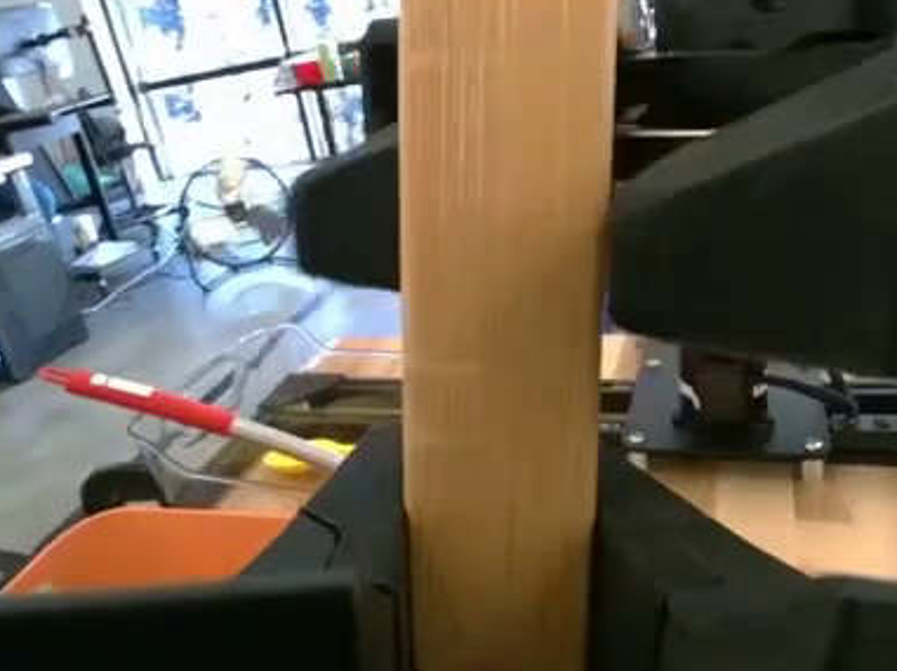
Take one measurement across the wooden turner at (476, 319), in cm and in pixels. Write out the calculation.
True size ≈ 1.9 cm
Endpoints: (404, 318), (599, 321)
Apparent size = sqrt((599 - 404)^2 + (321 - 318)^2) = 195 px
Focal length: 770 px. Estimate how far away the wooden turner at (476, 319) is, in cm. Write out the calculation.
Distance = focal length * true size / apparent size = 770 * 1.9 / 195 = 7.5 cm
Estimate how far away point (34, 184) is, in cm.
385.3
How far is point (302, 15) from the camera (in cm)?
447.5
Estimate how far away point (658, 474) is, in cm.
50.6
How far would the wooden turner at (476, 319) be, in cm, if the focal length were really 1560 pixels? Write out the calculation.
Distance = focal length * true size / apparent size = 1560 * 1.9 / 195 = 15.2 cm
